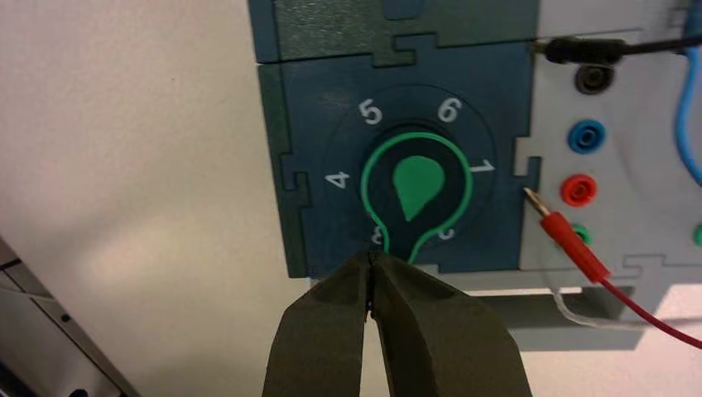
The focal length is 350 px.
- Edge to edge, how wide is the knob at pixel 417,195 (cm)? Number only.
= 4.1
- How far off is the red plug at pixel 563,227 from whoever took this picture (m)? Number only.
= 0.134
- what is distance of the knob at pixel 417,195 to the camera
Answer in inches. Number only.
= 5.2
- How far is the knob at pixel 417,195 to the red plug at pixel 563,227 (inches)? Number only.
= 2.3
